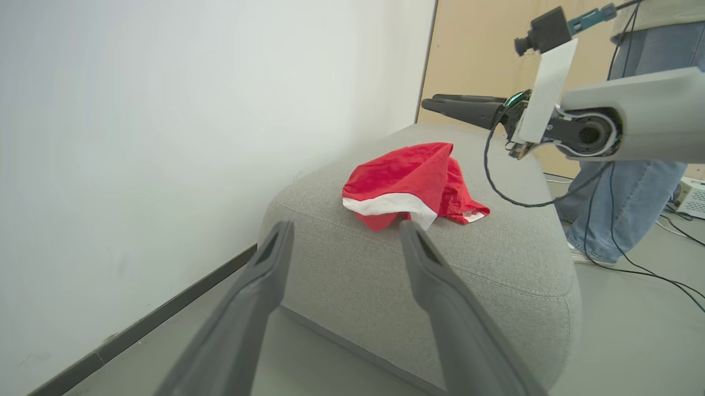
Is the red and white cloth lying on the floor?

No, it's on the cushioned seat.

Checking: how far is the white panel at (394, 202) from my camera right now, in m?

0.377 m.

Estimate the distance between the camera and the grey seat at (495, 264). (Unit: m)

0.381 m.

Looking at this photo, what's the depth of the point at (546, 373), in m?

0.353 m.

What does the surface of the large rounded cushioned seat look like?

It has a finely woven, speckled fabric texture with a visible seam.

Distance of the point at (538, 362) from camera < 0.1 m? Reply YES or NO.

NO.

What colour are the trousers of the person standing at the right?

The trousers are blue.

